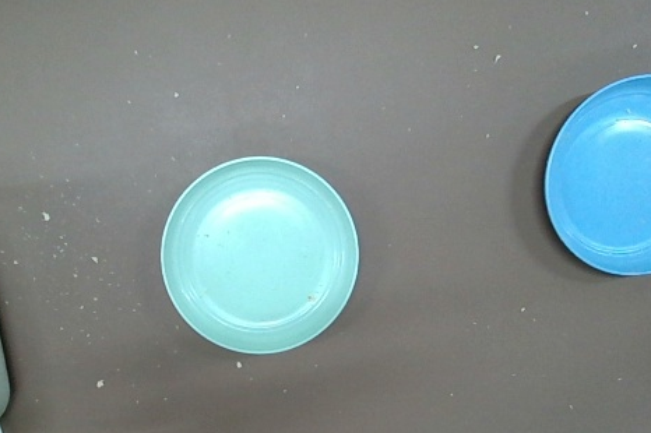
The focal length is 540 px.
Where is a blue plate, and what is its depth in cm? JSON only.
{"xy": [622, 168], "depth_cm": 54.8}
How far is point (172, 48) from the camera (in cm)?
52.9
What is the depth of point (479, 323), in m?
0.579
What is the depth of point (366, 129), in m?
0.545
